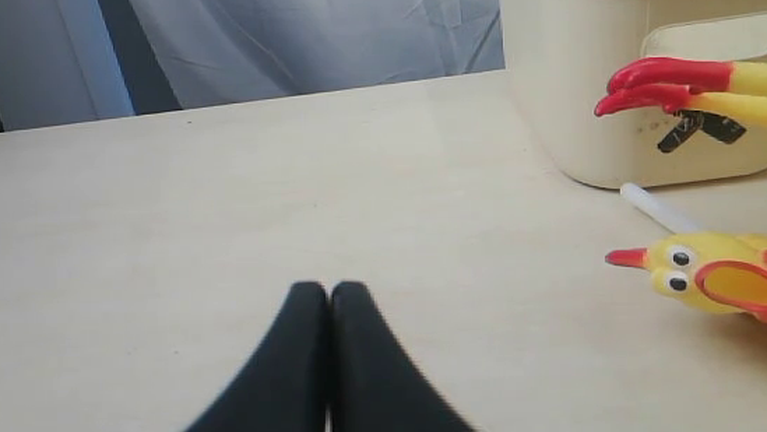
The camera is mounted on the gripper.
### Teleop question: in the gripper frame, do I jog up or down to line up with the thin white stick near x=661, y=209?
Down

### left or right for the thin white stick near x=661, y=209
Right

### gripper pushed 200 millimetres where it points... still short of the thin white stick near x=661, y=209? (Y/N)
Y

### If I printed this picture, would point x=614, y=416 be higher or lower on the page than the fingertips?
Lower

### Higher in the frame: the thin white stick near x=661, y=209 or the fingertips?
The thin white stick near x=661, y=209

